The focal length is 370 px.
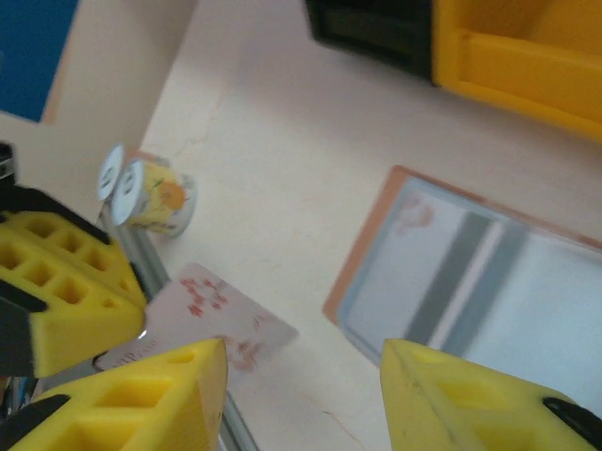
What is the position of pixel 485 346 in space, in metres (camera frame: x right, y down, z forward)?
(0.081, 0.052, 0.159)

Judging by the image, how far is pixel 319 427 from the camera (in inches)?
8.85

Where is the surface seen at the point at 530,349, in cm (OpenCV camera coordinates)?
(9.3, 5.0, 14.8)

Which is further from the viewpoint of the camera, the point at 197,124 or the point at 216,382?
the point at 197,124

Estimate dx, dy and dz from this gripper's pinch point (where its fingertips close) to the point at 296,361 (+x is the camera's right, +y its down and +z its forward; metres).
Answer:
(-0.003, 0.059, 0.156)

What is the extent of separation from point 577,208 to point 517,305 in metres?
0.048

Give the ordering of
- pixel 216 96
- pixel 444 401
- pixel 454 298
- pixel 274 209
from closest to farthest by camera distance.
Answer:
pixel 444 401, pixel 454 298, pixel 274 209, pixel 216 96

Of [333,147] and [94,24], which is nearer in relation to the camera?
[333,147]

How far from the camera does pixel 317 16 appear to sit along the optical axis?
9.39 inches

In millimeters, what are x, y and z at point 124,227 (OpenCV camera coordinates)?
(-263, 3, 554)

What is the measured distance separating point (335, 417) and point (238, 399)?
9.7cm

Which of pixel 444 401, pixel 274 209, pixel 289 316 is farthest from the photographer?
pixel 274 209

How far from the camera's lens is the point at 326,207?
26.1 cm

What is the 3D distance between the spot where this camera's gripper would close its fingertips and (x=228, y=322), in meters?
0.064

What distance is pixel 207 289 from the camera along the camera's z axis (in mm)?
142

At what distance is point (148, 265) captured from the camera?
0.459 metres

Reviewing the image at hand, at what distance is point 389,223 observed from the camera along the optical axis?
20.6 centimetres

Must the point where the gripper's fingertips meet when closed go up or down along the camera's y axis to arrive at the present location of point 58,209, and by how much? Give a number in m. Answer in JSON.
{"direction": "up", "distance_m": 0.040}

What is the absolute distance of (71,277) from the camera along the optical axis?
138 mm

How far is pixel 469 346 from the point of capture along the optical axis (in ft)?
0.538

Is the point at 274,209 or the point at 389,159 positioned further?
the point at 274,209

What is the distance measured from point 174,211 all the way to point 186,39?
298 mm

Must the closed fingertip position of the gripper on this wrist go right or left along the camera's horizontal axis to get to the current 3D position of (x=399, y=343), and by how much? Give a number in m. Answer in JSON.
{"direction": "right", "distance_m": 0.022}

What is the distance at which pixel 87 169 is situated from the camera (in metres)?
0.608

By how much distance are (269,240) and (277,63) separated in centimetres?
17.2

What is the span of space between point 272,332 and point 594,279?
12.5cm
